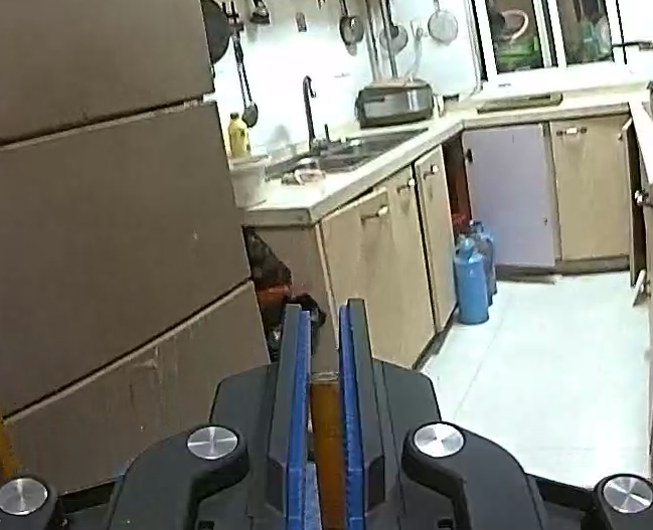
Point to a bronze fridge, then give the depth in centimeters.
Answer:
[60, 73], 77.7 centimeters

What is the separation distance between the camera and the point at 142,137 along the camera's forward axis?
3.010ft

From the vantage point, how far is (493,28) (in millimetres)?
3010

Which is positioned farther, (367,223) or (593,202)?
(593,202)

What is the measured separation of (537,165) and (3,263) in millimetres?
2337

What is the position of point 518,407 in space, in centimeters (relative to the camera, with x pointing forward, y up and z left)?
(187.5, -46.7, -60.1)

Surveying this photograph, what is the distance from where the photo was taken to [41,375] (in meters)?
0.780

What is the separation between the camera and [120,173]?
88.5cm

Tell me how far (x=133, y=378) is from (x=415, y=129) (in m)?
1.968

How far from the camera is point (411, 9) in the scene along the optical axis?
3.006 metres

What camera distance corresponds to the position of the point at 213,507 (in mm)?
74

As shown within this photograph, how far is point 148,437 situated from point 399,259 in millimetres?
1211

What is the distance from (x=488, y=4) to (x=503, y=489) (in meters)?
3.306

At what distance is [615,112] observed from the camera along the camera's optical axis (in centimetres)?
236.3

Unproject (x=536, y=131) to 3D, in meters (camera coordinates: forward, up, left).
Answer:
(2.549, 0.559, -0.918)

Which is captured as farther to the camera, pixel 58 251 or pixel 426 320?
pixel 426 320

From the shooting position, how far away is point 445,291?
2382 mm

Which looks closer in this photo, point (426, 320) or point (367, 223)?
point (367, 223)
